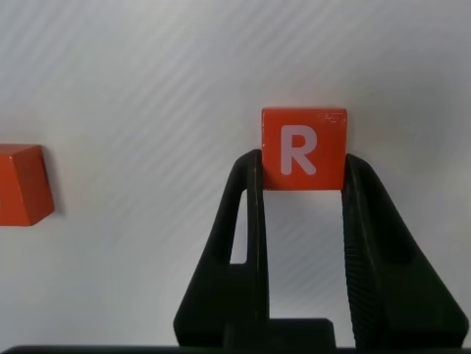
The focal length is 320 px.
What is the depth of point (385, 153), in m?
0.128
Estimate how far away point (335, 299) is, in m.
0.150
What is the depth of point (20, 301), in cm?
14.7
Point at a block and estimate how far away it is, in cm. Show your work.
Location: (9, 201)
Edges: (9, 145), (9, 224)
Size in the image = 224 − 145 = 79 px
Real size ≈ 3.0 cm
Depth = focal length × real size ÷ size in the image = 320 × 3.0 ÷ 79 = 12.2 cm
